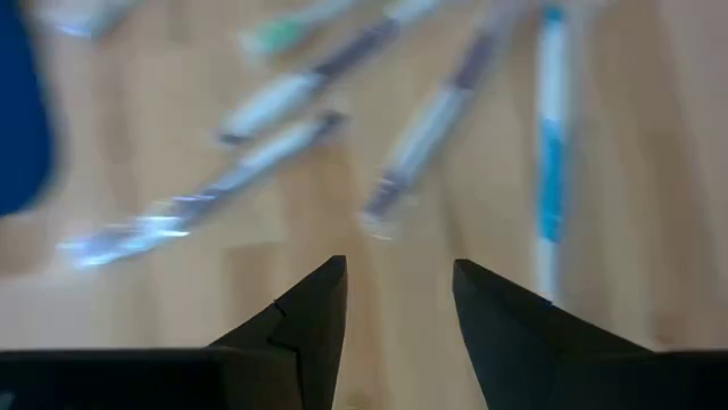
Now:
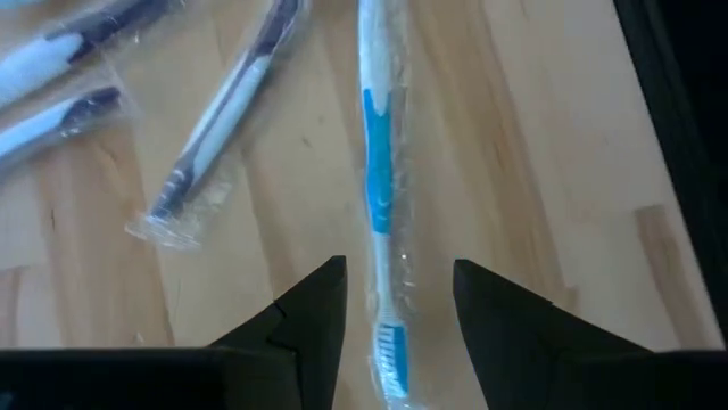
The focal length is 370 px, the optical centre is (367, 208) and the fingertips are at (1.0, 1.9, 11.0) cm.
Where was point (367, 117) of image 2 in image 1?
[544, 142]
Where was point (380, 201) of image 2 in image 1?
[551, 213]
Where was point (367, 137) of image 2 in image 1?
[544, 159]
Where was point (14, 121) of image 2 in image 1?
[274, 136]
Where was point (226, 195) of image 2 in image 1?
[420, 199]
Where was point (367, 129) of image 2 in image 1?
[545, 152]
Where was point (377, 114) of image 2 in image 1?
[554, 141]
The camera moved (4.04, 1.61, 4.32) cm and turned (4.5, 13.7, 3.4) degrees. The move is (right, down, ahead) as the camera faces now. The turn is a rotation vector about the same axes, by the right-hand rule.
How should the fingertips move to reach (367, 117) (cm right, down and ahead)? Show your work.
Match in image 1: (544, 142)
Lens distortion: small
Corrected for the turn = (544, 142) rotated by (-4.5, -13.7, -3.4) degrees = (441, 169)
Disparity in x = 441 - 367 = 74 px
Pixels from centre = 441 - 367 = 74 px
Depth = (focal length × move right - pixels from centre × move ahead) / disparity = (370 × 4.04 - 74 × 4.32) / 74 = (1494.8 - 319.68) / 74 = 1175.12 / 74 = 15.9 cm
Right of the camera = (x - centre x) × depth / focal length = (367 - 367) × 15.9 / 370 = 0.0 cm
Down from the camera = (y - centre y) × depth / focal length = (117 - 208) × 15.9 / 370 = -3.9 cm
From the fingertips = (right, down, depth) - fingertips = (0.0, -3.9, 15.9) - (1.0, 1.9, 11.0) = (-1.0, -5.8, 4.9) cm
Would the fingertips close on that exact spot? no
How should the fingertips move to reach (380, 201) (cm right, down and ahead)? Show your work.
Match in image 1: (551, 213)
Lens distortion: small
Corrected for the turn = (551, 213) rotated by (-4.5, -13.7, -3.4) degrees = (452, 233)
Disparity in x = 452 - 380 = 72 px
Pixels from centre = 452 - 367 = 85 px
Depth = (focal length × move right - pixels from centre × move ahead) / disparity = (370 × 4.04 - 85 × 4.32) / 72 = (1494.8 - 367.2) / 72 = 1127.6 / 72 = 15.7 cm
Right of the camera = (x - centre x) × depth / focal length = (380 - 367) × 15.7 / 370 = 0.6 cm
Down from the camera = (y - centre y) × depth / focal length = (201 - 208) × 15.7 / 370 = -0.3 cm
From the fingertips = (right, down, depth) - fingertips = (0.6, -0.3, 15.7) - (1.0, 1.9, 11.0) = (-0.4, -2.2, 4.7) cm
Would the fingertips close on that exact spot? no
